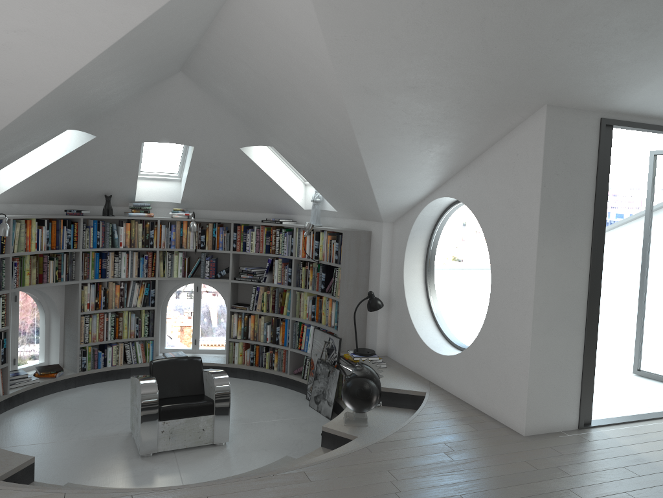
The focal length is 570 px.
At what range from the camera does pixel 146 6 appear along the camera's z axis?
2.83 metres

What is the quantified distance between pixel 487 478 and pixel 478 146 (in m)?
2.51

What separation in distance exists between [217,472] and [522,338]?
2.80 m

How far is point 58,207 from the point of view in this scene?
6896mm

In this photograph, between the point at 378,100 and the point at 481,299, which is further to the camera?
the point at 481,299

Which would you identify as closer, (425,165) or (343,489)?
(343,489)

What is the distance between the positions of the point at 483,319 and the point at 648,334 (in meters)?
7.68

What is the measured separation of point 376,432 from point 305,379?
2.49m

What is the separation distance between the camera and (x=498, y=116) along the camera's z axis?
168 inches

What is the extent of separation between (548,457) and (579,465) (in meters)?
0.20

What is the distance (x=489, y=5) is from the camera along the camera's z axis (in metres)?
3.08

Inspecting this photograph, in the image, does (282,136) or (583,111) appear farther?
(282,136)

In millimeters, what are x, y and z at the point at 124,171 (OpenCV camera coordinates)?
(-2439, -709, 6766)

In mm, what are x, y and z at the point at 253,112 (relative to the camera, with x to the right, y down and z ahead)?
(-731, -1115, 5376)

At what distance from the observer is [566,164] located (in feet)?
14.0

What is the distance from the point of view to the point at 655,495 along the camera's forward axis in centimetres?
347

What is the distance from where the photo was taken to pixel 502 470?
370 cm

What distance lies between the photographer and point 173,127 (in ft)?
20.6

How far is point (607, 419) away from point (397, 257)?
249 centimetres

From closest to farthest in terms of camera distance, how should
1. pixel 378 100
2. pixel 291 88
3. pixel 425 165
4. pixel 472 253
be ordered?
pixel 378 100
pixel 291 88
pixel 425 165
pixel 472 253

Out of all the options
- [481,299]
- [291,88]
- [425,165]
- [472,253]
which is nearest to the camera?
[291,88]

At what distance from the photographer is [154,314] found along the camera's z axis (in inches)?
293

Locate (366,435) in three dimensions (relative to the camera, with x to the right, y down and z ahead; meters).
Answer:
(0.28, 1.62, 4.58)
